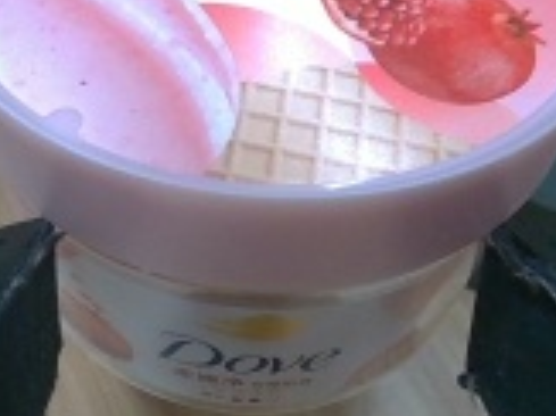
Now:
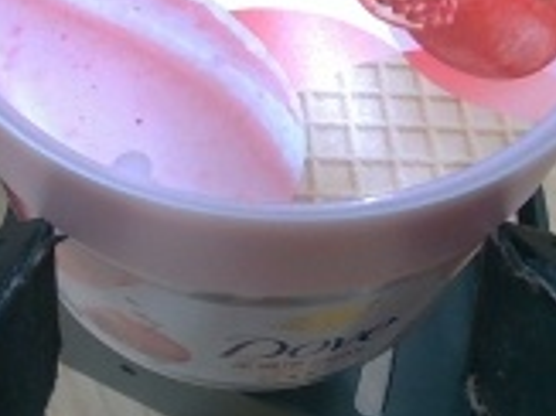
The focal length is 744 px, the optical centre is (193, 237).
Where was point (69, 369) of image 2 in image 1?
hidden
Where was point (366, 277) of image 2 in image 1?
moved
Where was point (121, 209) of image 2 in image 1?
moved
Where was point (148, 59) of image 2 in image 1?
moved
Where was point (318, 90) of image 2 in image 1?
moved
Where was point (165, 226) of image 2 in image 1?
moved
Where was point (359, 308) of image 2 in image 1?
on the gripper
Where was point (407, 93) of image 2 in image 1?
moved
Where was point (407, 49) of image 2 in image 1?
moved
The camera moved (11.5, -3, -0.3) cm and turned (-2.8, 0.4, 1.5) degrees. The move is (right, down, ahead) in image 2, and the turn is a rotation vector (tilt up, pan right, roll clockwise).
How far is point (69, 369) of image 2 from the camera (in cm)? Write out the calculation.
Same point in image 1: hidden, so can't triangulate
Estimated depth ~ 20.3 cm
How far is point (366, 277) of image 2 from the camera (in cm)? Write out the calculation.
Same point in image 1: it moved, so can't triangulate
Estimated depth ~ 7.9 cm
